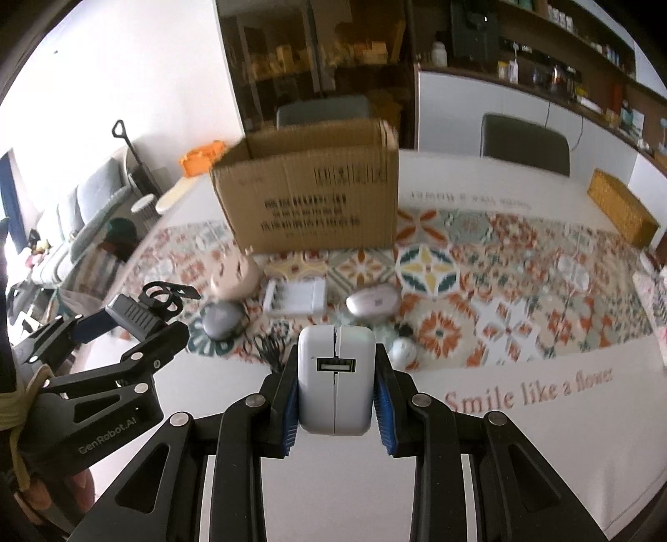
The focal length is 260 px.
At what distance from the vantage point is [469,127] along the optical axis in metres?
0.850

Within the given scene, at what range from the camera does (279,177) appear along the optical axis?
276 millimetres

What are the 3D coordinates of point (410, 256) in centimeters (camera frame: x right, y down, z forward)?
(10.2, -4.3, 34.9)

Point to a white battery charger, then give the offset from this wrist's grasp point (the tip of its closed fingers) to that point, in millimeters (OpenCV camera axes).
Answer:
(297,298), offset (-50, -22, 183)

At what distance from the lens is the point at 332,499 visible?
171 millimetres

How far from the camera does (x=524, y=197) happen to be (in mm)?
440

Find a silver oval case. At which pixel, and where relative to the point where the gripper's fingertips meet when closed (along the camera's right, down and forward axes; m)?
[372,303], offset (0.036, -0.019, 0.142)

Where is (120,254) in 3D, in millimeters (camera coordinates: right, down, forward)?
(-544, -82, 470)

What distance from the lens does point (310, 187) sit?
28.4 centimetres

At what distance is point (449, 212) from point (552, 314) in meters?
0.247

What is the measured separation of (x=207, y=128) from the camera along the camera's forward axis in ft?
4.358

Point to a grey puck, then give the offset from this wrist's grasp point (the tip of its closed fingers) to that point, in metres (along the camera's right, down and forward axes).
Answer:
(222,318), offset (-0.136, 0.000, 0.150)

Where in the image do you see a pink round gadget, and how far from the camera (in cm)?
(234,273), 31.6 cm

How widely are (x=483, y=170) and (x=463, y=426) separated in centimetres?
65.9

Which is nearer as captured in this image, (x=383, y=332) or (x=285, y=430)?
(x=285, y=430)

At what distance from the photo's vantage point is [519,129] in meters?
0.518

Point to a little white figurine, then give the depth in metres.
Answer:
(403, 349), 0.234 metres

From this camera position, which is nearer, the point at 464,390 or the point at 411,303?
the point at 464,390

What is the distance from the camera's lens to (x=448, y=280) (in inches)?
12.39

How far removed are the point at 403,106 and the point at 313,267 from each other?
112.8 centimetres

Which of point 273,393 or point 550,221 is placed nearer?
point 273,393

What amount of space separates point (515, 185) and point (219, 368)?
69.0 centimetres
